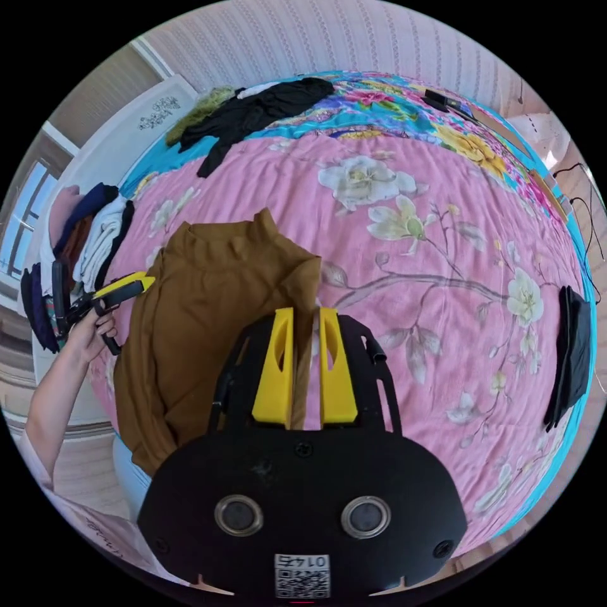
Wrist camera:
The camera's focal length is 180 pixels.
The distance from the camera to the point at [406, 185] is 16.6 centimetres.
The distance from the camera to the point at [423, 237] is 15.3 centimetres.
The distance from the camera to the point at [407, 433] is 12.6 centimetres.
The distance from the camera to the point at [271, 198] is 20.6 centimetres.
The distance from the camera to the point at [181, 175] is 31.4 centimetres.
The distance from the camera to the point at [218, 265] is 20.3 centimetres.
